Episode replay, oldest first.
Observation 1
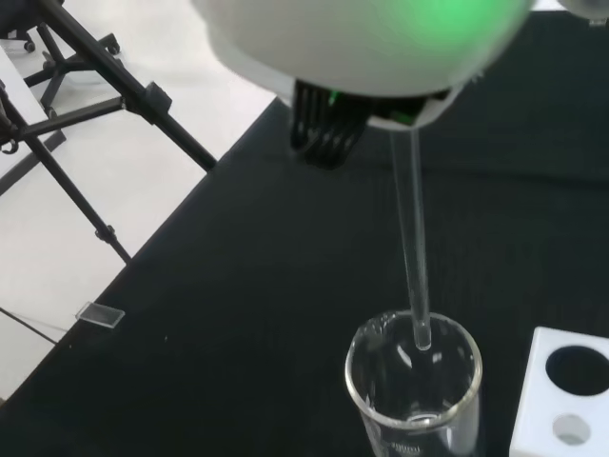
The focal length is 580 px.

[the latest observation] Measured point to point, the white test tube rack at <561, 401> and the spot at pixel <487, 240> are 215 millimeters apart.
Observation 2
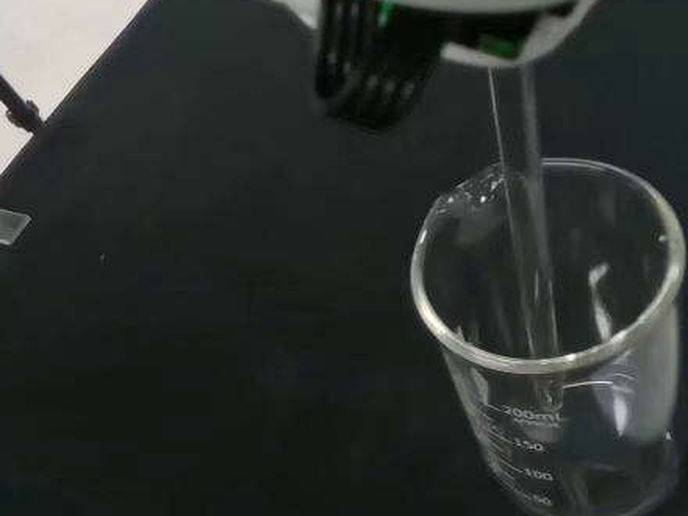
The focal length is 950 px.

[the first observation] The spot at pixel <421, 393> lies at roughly 333 millimeters from the camera.
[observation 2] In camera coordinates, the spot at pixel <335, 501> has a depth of 322 millimeters.
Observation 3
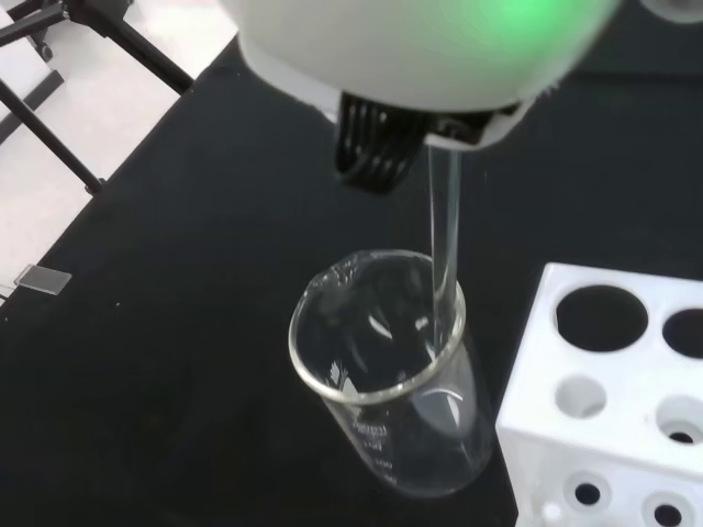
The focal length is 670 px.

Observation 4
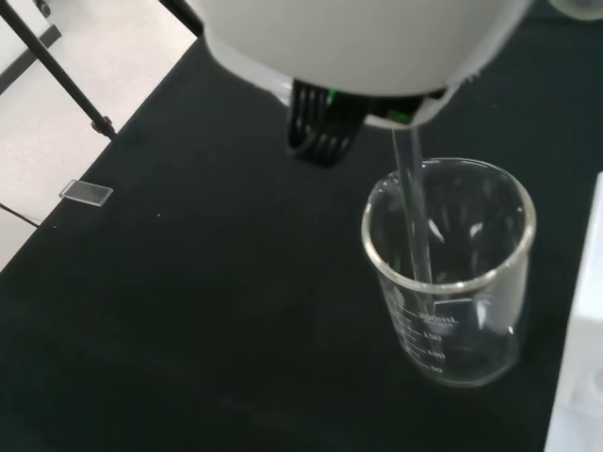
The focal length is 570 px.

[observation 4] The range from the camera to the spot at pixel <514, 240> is 232 millimeters.
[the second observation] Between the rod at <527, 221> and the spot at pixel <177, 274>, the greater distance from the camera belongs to the spot at pixel <177, 274>.
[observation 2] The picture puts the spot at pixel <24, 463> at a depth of 370 millimeters.
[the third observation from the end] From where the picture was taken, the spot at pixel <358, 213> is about 404 millimeters away.
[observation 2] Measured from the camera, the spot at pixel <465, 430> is 325 millimeters away.
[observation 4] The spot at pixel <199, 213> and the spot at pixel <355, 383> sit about 175 millimeters from each other.
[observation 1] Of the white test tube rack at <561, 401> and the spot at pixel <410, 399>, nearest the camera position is the white test tube rack at <561, 401>.
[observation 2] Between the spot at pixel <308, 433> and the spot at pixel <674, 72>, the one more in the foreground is the spot at pixel <308, 433>.
